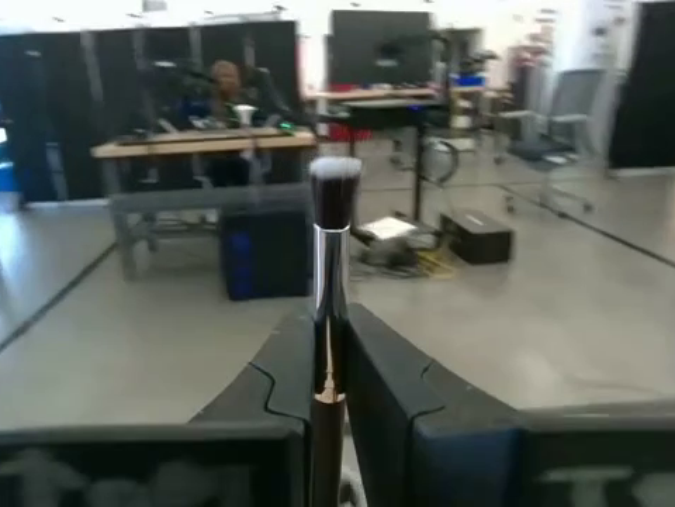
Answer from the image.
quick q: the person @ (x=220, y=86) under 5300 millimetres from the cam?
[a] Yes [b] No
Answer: [a] Yes
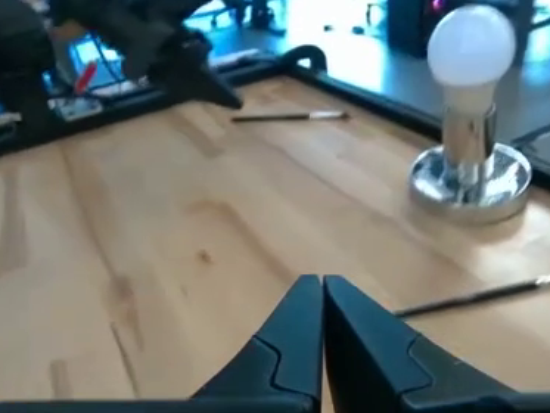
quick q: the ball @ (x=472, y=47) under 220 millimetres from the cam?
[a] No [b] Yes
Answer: [a] No
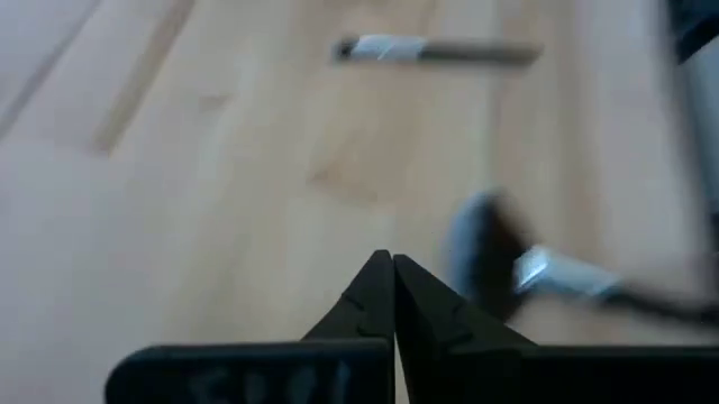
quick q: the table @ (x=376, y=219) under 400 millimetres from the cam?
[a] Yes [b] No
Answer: [a] Yes
